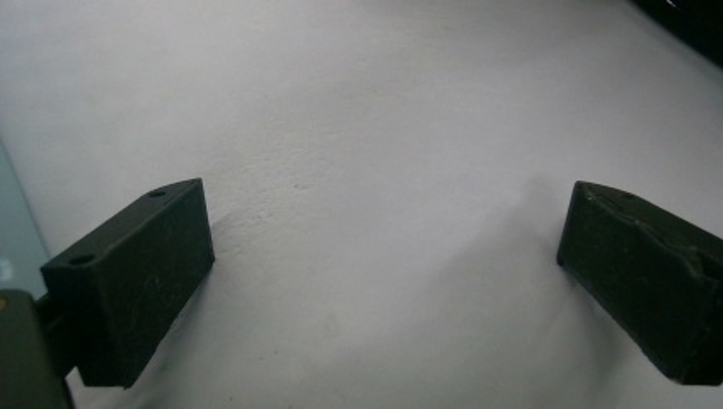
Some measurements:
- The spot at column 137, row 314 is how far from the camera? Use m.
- Close to 0.063 m.
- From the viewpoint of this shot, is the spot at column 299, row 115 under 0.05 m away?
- No.
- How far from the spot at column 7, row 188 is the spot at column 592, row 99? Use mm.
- About 175 mm.
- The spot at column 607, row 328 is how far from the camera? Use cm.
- About 9.3 cm.
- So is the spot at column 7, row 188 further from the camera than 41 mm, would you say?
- Yes.
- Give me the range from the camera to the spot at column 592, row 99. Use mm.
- The depth is 123 mm.
